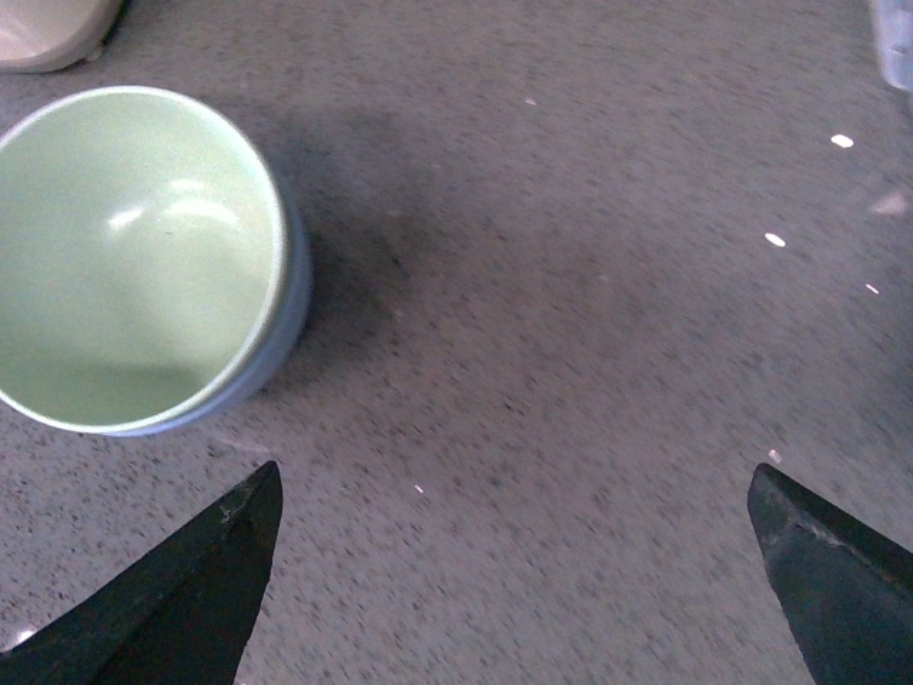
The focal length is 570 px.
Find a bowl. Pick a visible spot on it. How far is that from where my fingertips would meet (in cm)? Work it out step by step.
Where the fingertips would meet: at (501, 477), depth ≈ 10.0 cm
Bowl: at (157, 257), depth ≈ 27.8 cm
Forward = object depth - fingertip depth = 27.8 - 10.0 = 17.8 cm
Right of the fingertips ≈ -15.6 cm
Down from the fingertips ≈ -6.8 cm
Distance = √(forward² + right² + down²) = √(17.8² + (-15.6)² + (-6.8)²) = 24.6 cm
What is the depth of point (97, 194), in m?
0.256
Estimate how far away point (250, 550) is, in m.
0.086
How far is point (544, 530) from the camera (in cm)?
23.9
